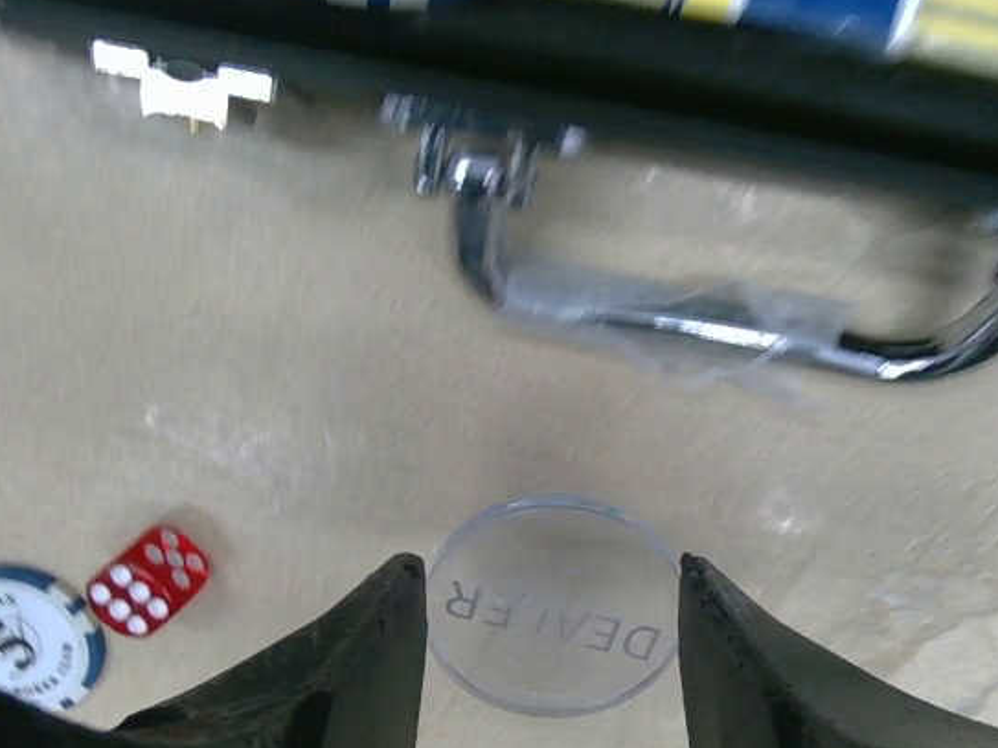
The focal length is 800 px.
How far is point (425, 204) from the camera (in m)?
0.162
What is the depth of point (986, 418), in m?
0.180
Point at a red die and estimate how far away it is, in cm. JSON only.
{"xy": [153, 578], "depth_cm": 16.7}
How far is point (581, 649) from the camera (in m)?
0.175
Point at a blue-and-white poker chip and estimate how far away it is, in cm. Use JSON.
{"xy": [13, 634], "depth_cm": 18.5}
